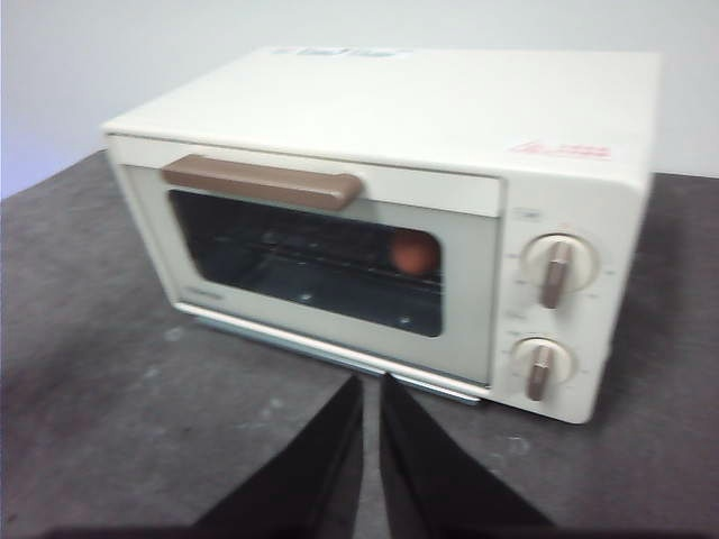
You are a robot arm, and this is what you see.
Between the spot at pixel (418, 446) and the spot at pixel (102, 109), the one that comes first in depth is the spot at pixel (418, 446).
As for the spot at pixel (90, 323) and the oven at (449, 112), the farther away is the spot at pixel (90, 323).
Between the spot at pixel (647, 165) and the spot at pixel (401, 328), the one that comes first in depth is the spot at pixel (647, 165).
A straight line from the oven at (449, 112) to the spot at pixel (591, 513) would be 26.3 centimetres long.
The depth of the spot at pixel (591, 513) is 31.2 centimetres.
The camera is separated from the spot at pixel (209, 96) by 39.4 centimetres.
